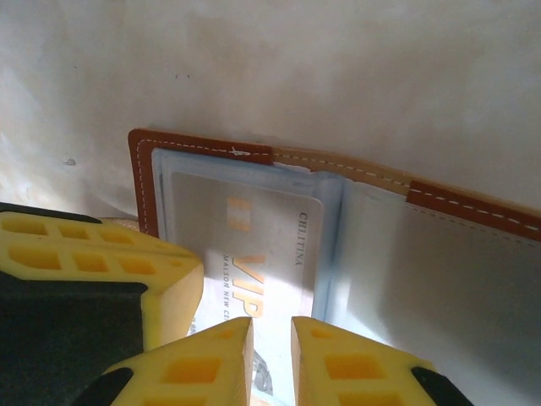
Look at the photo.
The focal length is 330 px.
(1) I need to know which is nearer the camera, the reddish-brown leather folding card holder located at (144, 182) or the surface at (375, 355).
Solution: the surface at (375, 355)
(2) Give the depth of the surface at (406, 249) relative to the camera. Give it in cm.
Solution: approximately 9.0cm
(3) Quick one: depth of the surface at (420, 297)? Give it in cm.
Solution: approximately 9.2cm
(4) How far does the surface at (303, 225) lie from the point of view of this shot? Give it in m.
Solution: approximately 0.099m
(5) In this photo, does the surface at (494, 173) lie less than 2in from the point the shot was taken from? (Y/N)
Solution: N
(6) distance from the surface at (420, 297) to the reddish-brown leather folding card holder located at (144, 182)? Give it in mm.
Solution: approximately 103mm
